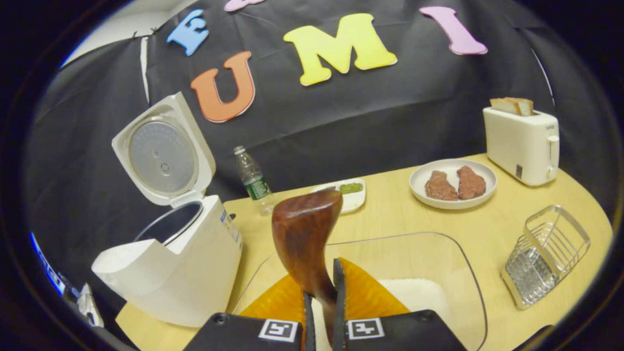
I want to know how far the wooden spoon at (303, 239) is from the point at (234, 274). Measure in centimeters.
29.6 centimeters

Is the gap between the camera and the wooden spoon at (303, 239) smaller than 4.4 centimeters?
no

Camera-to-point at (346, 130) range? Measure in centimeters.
66.6 centimeters

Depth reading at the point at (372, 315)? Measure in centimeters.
6.9 centimeters

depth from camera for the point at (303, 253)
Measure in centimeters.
8.7 centimeters

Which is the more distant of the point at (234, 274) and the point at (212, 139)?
the point at (212, 139)

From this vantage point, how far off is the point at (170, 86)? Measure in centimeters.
70.5 centimeters

